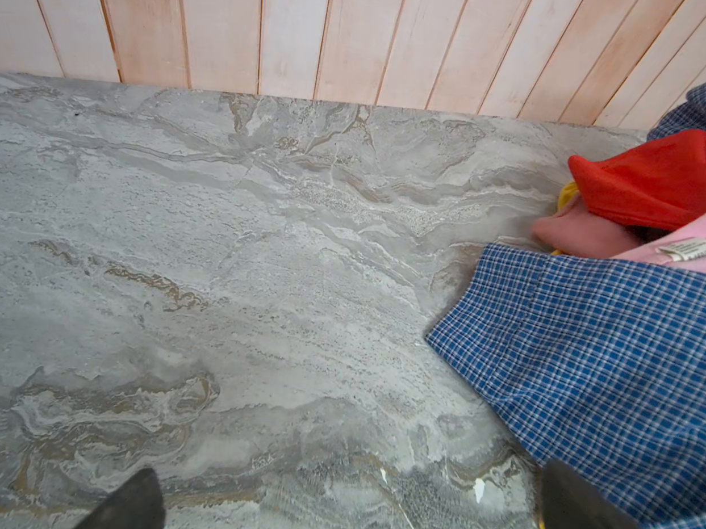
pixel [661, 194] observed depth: 0.290 m
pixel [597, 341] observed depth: 0.225 m
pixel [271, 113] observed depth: 0.387 m
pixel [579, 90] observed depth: 0.516 m
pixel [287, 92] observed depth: 0.428 m
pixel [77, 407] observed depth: 0.209 m
